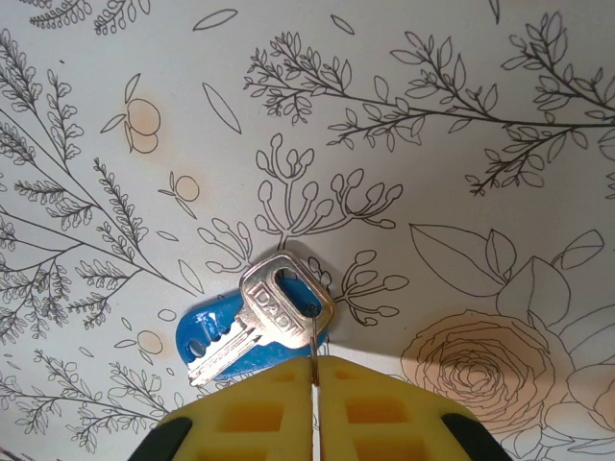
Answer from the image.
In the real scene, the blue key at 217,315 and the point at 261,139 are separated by 5.1 centimeters, point to point.
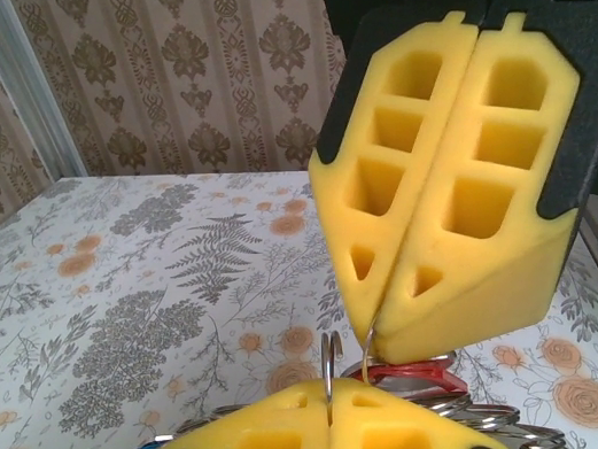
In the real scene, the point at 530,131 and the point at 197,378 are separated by 32.9 centimeters, point to point.
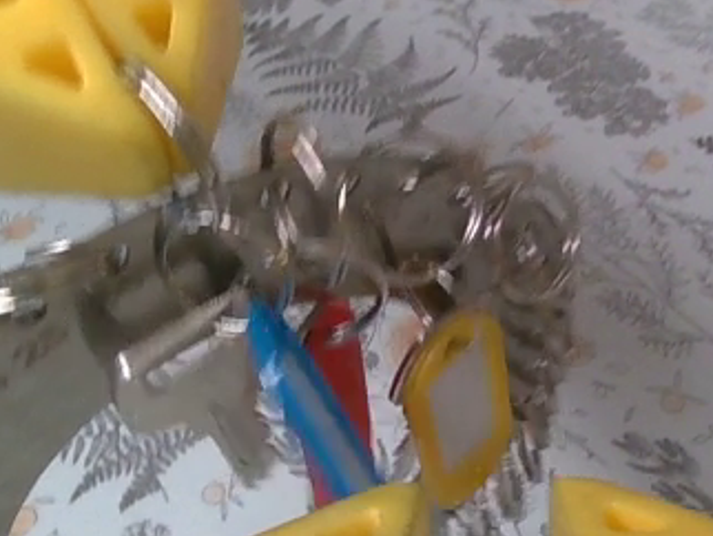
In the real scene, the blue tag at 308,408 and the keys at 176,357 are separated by 1.9 centimeters, point to point.
